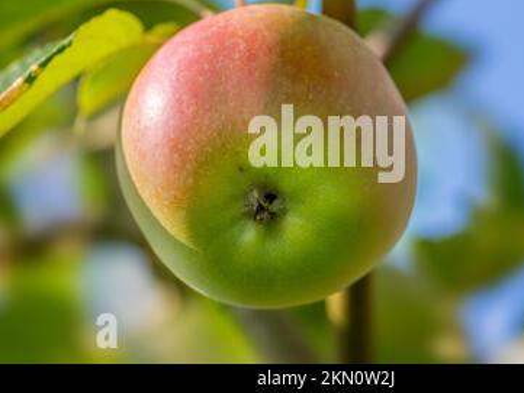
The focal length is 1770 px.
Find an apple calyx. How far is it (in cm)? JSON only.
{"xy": [263, 205], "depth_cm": 40.2}
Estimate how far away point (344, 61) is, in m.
0.401
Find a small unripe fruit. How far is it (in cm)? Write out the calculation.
Location: (219, 173)
Opposite edges: (217, 16), (301, 300)
Size in pixels = √((301 − 217)² + (300 − 16)²) = 296 px
True size ≈ 6.7 cm
Distance from the camera = focal length × true size / size in pixels = 1770 × 6.7 / 296 = 40.1 cm
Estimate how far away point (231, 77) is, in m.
0.396
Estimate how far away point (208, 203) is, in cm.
39.7
